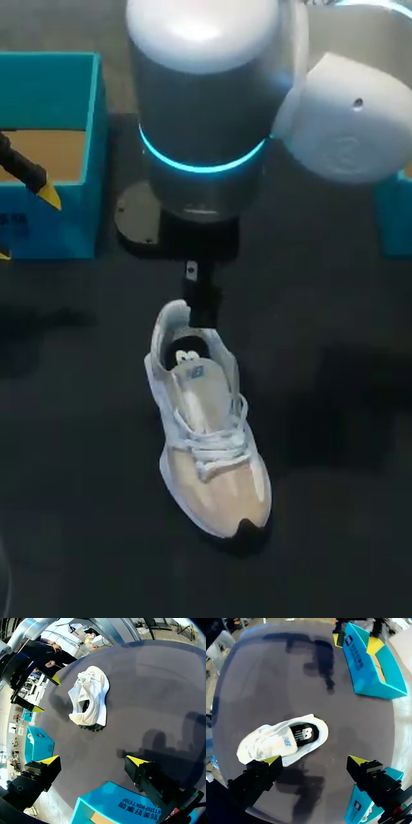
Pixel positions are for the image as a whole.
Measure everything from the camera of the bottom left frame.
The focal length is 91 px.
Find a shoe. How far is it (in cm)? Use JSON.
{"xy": [90, 700], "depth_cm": 27.8}
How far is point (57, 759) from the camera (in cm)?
9.6
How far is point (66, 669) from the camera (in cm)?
68.5
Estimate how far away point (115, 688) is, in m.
0.321
